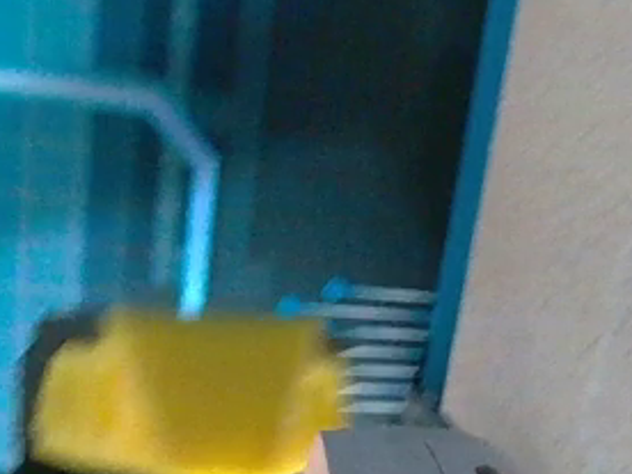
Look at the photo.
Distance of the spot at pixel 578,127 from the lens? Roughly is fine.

23 in

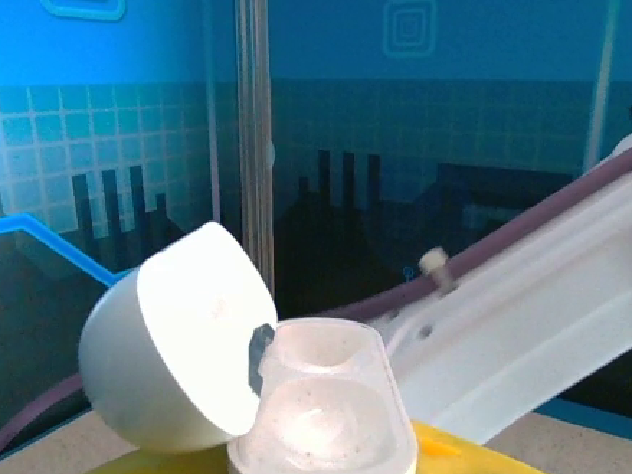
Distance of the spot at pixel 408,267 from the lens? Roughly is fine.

33 in

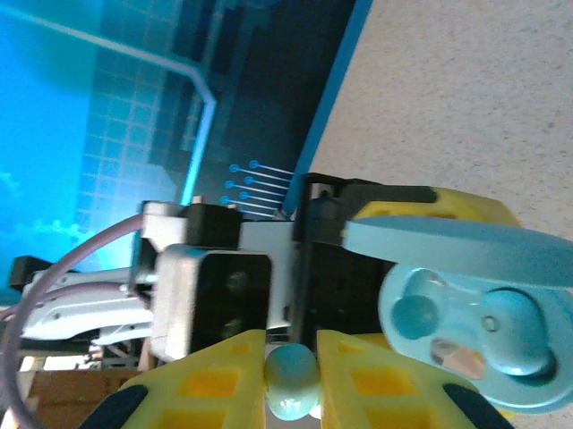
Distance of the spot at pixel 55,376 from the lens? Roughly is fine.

73 in

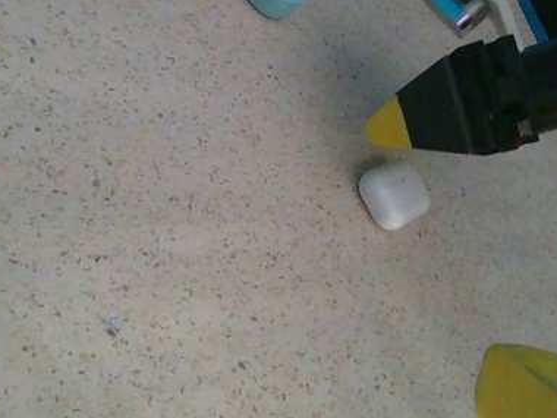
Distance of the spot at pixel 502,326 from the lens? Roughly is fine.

18 in

